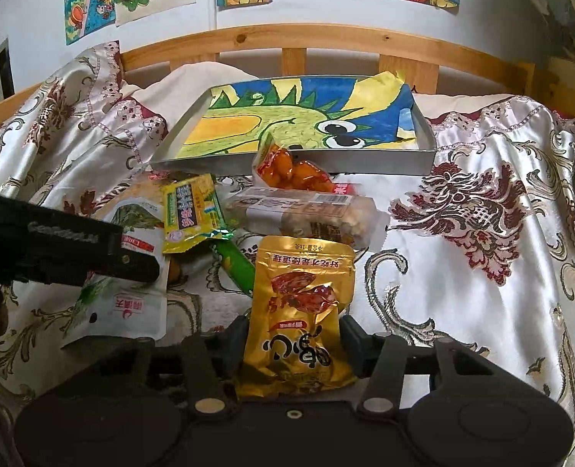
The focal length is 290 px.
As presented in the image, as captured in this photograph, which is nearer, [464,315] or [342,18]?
[464,315]

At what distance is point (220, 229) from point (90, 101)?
1.570ft

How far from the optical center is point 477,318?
145mm

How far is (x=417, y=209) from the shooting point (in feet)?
0.861

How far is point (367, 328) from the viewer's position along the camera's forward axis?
0.146 meters

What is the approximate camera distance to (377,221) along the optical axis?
204mm

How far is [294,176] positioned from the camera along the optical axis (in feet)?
0.915

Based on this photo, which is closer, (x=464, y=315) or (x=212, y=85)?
(x=464, y=315)

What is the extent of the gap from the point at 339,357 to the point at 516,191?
0.229 metres

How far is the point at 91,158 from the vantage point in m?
0.318

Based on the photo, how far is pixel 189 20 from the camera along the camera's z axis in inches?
20.24

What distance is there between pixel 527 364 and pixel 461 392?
0.395ft

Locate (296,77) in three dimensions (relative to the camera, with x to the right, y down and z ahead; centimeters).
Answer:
(1.5, -28.4, 46.5)

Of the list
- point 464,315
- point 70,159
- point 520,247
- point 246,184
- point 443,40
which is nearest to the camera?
point 464,315

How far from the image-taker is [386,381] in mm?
62

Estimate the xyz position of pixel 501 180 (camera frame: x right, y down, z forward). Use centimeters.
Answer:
(22.5, -6.1, 23.6)

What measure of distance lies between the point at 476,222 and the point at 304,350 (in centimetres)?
18.9

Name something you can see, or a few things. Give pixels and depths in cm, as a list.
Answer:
- wooden headboard [291, 36]: 46.1 cm
- metal tray [368, 160]: 29.7 cm
- gold snack pouch [303, 296]: 14.0 cm
